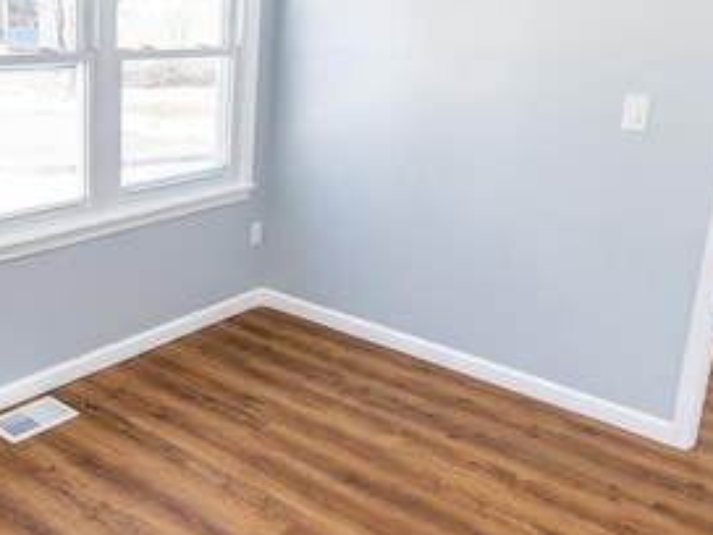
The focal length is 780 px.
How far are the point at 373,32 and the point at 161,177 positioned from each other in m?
1.21

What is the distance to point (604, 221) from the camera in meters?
3.30

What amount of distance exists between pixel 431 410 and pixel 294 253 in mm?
1191

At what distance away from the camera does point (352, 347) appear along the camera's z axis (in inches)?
155

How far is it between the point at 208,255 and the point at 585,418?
186 cm

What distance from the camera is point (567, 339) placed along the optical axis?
11.5 ft

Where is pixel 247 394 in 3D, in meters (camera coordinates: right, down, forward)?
(-0.49, 0.53, 3.38)

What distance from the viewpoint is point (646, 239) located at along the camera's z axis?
10.6 feet

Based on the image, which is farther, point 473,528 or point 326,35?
point 326,35

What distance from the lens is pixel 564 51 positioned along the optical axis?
321cm

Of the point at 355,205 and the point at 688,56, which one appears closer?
the point at 688,56

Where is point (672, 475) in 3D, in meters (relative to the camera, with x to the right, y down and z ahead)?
(1.12, 0.74, 3.15)

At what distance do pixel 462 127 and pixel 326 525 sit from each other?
5.86 feet

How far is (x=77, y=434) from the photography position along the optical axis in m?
2.92

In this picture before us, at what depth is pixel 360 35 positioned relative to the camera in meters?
3.64

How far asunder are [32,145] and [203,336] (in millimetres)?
1347

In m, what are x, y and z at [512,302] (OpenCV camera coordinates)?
(0.65, 0.13, 3.59)

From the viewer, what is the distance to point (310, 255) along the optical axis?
4.13 meters

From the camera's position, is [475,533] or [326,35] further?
[326,35]

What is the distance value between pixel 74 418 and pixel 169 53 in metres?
1.62

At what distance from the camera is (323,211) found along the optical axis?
4015 millimetres
